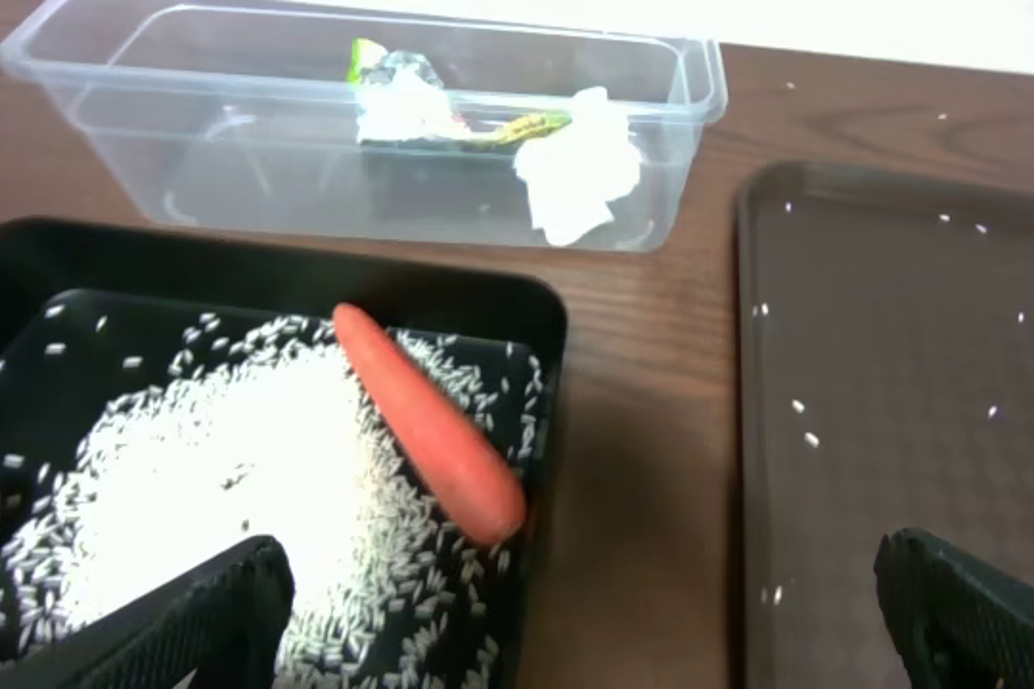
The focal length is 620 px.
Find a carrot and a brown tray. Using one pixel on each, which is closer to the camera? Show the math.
Carrot: at (464, 471), depth ≈ 24.0 cm
Brown tray: at (967, 322), depth ≈ 34.0 cm
Compare the depths: 24.0 < 34.0
Closer: carrot
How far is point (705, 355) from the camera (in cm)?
31.8
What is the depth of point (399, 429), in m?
0.26
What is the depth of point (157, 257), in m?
0.29
